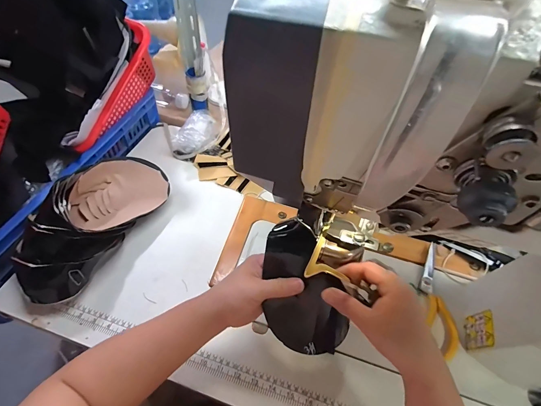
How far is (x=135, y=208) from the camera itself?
20.88 inches

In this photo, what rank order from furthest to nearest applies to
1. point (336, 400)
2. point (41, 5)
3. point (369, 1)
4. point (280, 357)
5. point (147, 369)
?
point (41, 5) → point (280, 357) → point (336, 400) → point (147, 369) → point (369, 1)

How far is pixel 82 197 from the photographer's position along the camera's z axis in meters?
0.518

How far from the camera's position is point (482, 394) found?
41.9 centimetres

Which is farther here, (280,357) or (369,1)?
(280,357)

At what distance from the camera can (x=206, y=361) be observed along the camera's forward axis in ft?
1.316

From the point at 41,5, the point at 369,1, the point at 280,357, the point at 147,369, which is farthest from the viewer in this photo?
the point at 41,5

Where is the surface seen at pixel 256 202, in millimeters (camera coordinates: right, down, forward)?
(-30, 0, 570)

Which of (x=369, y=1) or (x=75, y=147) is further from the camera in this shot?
(x=75, y=147)

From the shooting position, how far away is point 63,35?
1.804ft

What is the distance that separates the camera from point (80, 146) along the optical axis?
1.847ft

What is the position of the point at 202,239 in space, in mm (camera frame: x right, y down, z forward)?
(-130, 69, 537)

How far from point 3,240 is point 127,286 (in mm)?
209

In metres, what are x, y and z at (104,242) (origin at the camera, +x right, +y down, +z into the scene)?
(-0.278, 0.067, 0.465)

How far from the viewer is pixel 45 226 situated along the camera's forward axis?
0.426 metres

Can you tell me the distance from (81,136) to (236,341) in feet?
1.595

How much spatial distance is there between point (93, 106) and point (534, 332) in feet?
2.482

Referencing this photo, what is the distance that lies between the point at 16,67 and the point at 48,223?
14.47 inches

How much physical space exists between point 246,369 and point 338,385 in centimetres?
13.1

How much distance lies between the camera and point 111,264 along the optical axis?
0.484 meters

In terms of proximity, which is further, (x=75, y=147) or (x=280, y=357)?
(x=75, y=147)

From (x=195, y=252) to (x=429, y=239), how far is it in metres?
0.424

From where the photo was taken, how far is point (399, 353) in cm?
28.5
